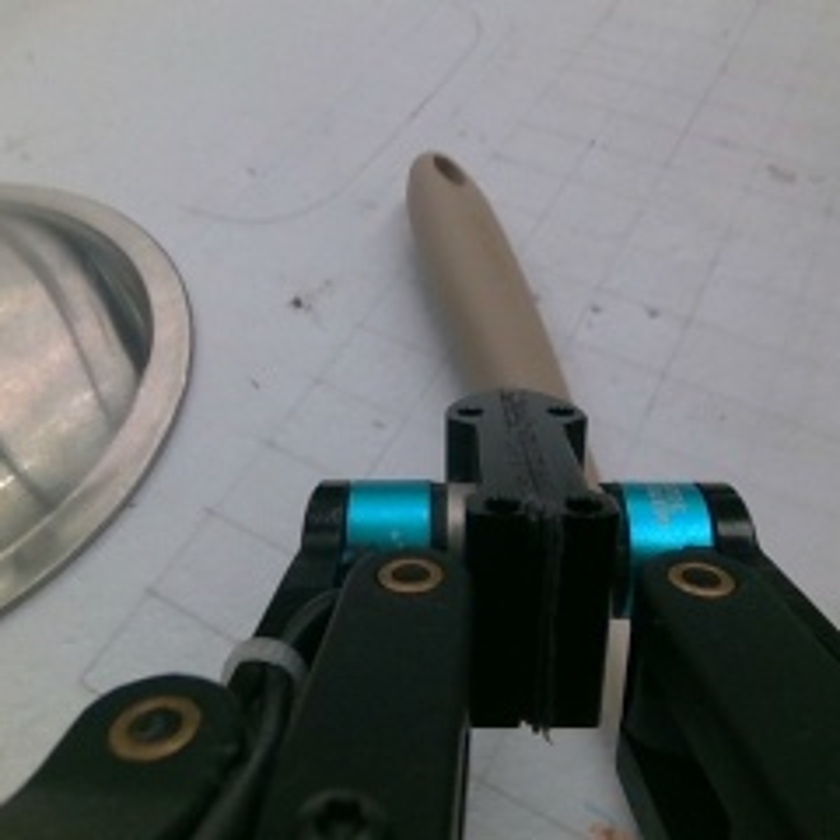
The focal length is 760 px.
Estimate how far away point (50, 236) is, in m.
0.205
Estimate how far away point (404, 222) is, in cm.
21.3
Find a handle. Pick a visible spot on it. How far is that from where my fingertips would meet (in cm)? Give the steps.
Where the fingertips would meet: pixel (499, 470), depth ≈ 11.4 cm
Handle: pixel (488, 299), depth ≈ 17.5 cm
Forward = object depth - fingertip depth = 17.5 - 11.4 = 6.1 cm
Right of the fingertips ≈ 0.3 cm
Down from the fingertips ≈ -3.5 cm
Straight-line distance = √(forward² + right² + down²) = √(6.1² + 0.3² + (-3.5)²) = 7.0 cm
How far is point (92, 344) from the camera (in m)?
0.180
